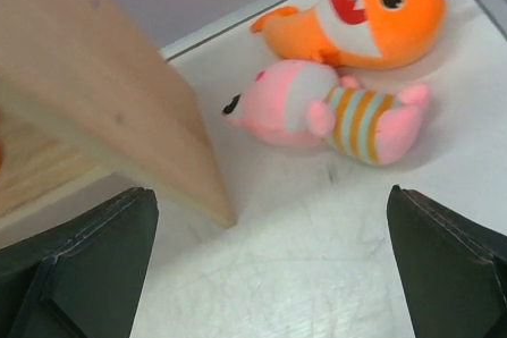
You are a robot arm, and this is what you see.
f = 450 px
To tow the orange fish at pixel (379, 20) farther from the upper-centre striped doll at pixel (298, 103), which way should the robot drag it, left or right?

right

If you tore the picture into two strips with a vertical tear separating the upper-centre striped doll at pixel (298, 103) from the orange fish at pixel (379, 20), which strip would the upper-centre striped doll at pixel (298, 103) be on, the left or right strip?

left

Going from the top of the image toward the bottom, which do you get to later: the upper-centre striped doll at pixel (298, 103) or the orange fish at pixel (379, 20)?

the upper-centre striped doll

